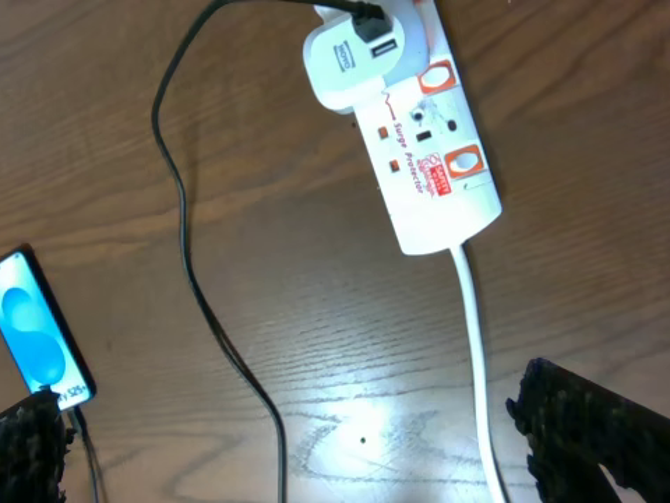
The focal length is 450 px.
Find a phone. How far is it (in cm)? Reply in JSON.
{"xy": [13, 284], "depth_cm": 43.5}
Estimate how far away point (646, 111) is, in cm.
26.1
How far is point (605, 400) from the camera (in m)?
0.070
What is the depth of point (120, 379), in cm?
42.1
